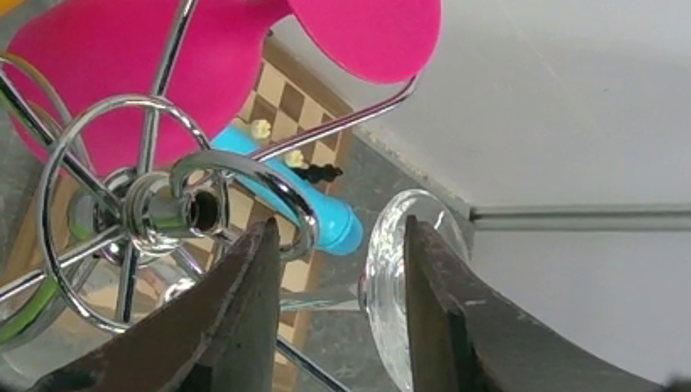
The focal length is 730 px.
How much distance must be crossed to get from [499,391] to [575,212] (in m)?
0.96

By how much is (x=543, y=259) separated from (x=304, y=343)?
0.42 m

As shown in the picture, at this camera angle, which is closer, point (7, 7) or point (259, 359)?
point (259, 359)

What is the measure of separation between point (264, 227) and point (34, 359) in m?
0.41

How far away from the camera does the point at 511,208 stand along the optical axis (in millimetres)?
1036

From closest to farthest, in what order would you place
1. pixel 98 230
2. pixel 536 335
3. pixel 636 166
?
pixel 536 335
pixel 98 230
pixel 636 166

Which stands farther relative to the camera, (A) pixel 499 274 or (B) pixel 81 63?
(A) pixel 499 274

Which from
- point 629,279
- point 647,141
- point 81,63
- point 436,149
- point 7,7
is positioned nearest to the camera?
point 7,7

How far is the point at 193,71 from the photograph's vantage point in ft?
0.84

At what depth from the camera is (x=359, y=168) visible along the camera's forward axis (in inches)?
31.79

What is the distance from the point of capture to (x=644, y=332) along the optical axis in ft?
2.98

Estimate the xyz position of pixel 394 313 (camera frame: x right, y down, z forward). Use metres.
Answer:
(0.015, 0.035, 0.225)

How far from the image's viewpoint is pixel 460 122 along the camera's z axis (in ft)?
2.57

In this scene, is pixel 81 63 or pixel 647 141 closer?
pixel 81 63

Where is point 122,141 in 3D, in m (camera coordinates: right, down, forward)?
(-0.074, -0.018, 0.243)

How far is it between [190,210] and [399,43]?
9.9cm

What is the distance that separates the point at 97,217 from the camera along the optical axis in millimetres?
163

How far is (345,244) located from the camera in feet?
2.21

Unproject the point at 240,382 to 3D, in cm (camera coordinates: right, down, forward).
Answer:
(-1.3, 2.2, 8.9)

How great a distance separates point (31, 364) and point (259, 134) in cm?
23.5

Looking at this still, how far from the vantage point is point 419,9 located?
9.36 inches

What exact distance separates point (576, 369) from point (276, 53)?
61.3 cm

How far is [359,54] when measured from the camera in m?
0.21
